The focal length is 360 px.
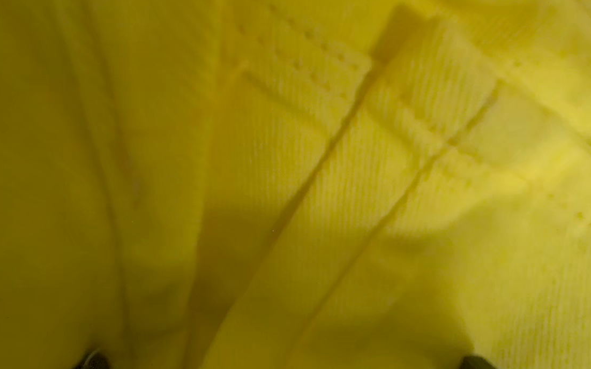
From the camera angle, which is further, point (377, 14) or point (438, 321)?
point (438, 321)

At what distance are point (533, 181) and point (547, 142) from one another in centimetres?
1.1

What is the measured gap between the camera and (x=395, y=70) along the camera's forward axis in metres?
0.076

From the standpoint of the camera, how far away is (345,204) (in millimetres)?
87

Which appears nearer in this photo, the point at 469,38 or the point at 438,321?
the point at 469,38

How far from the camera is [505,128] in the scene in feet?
0.256

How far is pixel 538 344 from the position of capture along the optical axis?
0.100 m

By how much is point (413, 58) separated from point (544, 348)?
0.082m

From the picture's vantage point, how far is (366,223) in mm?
89

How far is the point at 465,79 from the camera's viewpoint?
2.89 inches

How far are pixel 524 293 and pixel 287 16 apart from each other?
3.50 inches

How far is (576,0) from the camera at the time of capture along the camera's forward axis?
70 mm

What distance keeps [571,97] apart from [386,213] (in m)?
0.047

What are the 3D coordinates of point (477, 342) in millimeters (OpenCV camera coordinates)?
(47, 39, 97)

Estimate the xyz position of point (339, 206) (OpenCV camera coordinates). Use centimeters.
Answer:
(1.0, 0.5, 8.7)

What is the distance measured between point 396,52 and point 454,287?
57 millimetres

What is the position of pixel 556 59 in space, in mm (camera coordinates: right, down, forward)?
(55, -25, 76)

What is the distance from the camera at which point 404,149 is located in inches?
3.21

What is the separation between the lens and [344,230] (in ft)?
0.294

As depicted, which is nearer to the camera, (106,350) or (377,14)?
(377,14)
